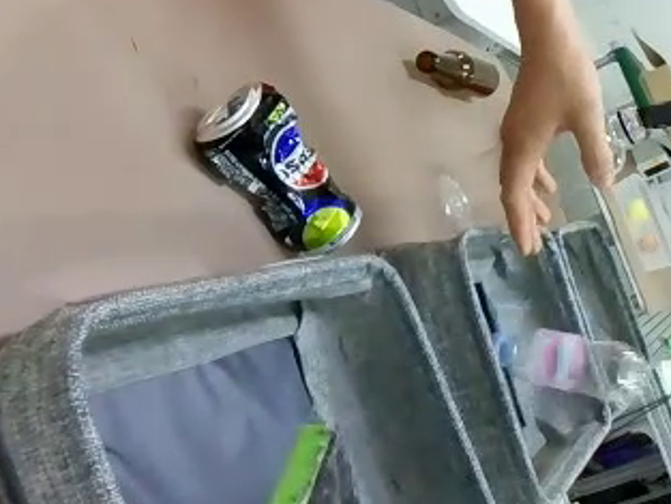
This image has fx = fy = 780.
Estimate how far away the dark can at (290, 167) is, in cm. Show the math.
Real size: about 6.0 cm
Edge pixels: (245, 197), (317, 150)
Apparent size = sqrt((317 - 245)^2 + (197 - 150)^2) = 86 px
Depth = focal length * real size / apparent size = 780 * 6.0 / 86 = 54.4 cm
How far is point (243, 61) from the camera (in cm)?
60.9
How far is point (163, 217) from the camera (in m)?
0.463
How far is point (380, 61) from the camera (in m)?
0.856
